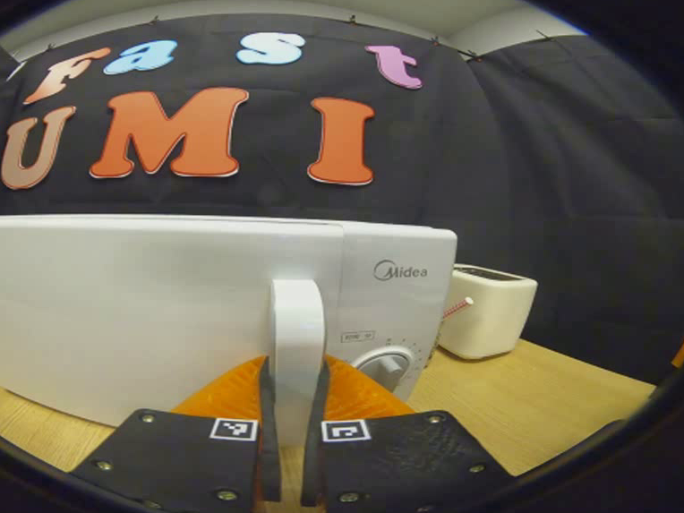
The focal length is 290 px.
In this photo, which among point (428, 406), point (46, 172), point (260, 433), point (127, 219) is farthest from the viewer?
point (46, 172)

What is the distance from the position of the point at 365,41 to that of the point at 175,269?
36.64 inches

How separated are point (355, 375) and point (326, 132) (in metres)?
0.673

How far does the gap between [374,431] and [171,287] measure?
11.5cm

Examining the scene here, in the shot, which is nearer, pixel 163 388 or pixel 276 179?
pixel 163 388

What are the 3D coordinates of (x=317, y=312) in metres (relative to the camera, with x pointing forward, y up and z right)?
(0.123, -0.028, -0.010)

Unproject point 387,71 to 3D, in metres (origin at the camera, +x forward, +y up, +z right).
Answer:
(0.688, 0.622, 0.171)

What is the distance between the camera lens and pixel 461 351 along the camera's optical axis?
0.404 metres

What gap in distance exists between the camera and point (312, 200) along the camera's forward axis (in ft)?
2.204

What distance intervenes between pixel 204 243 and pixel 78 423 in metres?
0.250

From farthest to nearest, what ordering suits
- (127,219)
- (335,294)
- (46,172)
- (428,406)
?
1. (46,172)
2. (428,406)
3. (335,294)
4. (127,219)

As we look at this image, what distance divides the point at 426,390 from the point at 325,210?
51.0 cm

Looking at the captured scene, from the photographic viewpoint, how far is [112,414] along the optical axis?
0.128 meters

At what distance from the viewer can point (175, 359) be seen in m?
0.130

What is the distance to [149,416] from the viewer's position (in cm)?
6.3

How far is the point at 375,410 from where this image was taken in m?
0.093

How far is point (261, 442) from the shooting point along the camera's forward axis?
0.227 feet

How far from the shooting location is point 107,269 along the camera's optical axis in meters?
0.108

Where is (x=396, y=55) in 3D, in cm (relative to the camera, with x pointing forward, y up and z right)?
(68.2, 70.6, 21.5)

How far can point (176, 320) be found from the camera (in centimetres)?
12.5

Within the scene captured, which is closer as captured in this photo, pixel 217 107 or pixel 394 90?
pixel 217 107

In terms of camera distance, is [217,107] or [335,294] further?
[217,107]

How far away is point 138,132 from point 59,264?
0.634m
